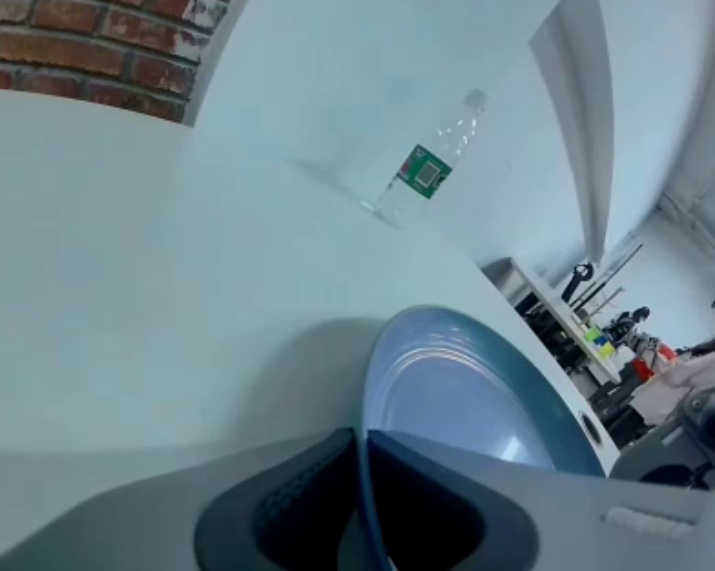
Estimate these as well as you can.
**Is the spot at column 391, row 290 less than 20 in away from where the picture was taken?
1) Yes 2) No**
1

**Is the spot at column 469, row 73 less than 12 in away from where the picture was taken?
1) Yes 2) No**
2

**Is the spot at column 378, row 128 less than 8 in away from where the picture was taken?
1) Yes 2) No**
2

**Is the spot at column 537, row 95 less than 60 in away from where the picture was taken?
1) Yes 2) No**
1

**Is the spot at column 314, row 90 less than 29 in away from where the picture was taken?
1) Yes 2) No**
1

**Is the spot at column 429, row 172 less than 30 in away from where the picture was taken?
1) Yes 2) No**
1

